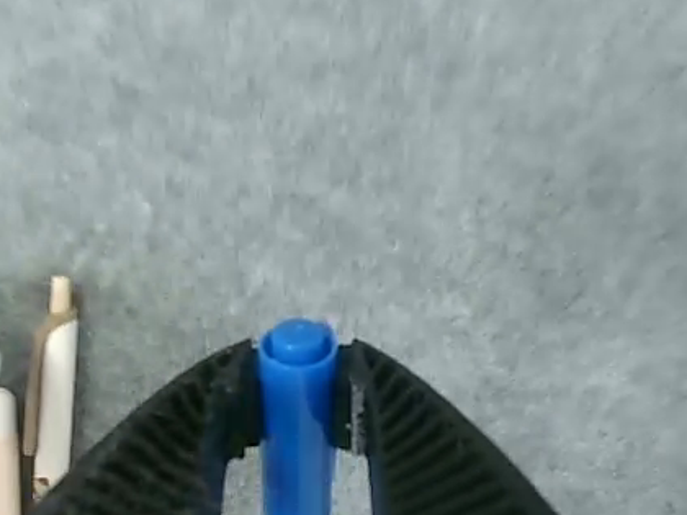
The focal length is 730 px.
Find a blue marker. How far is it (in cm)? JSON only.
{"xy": [298, 349], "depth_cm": 12.6}
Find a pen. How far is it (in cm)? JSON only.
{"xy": [51, 375], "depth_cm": 24.5}
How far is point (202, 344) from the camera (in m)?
0.249
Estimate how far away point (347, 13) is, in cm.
23.9
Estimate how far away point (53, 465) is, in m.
0.247
